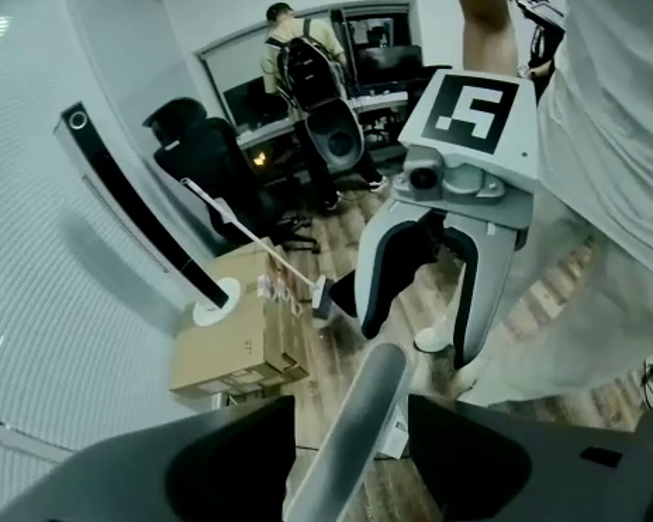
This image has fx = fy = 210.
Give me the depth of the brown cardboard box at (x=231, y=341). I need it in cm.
71.7 centimeters
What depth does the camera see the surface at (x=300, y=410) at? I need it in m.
0.817 meters
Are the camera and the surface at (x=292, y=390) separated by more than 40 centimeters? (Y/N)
Y
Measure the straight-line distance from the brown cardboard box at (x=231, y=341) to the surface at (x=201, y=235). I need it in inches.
35.7 inches
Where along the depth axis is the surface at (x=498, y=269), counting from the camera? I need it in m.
0.101 meters
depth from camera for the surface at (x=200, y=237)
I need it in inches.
52.3 inches
